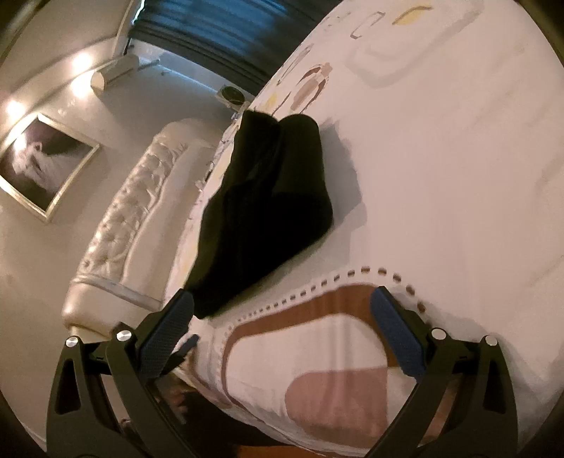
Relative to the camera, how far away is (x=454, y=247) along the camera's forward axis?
79mm

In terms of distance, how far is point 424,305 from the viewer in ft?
0.268

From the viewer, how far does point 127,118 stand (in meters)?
1.532

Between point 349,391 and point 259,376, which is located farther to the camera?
point 259,376

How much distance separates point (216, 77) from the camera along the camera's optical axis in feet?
7.311

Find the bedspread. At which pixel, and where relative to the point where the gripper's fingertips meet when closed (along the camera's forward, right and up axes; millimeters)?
(441, 176), offset (-33, 89, 66)

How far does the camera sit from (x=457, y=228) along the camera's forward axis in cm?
8.0

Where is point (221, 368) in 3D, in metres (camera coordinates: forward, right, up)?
(0.220, -0.077, -0.176)

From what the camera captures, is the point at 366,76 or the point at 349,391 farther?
the point at 366,76

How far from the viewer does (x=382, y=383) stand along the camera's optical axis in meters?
0.078

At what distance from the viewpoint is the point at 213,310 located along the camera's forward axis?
288 millimetres

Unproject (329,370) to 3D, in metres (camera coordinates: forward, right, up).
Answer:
(0.110, 0.029, -0.087)

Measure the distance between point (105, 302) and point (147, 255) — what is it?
35.1cm

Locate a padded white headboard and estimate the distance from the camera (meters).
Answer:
(120,226), 0.994 meters

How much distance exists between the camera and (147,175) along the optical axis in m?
1.240

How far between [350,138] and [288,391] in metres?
0.222

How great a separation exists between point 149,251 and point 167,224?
198 millimetres

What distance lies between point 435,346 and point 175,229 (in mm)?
1255

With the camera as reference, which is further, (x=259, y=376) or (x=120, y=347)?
(x=259, y=376)
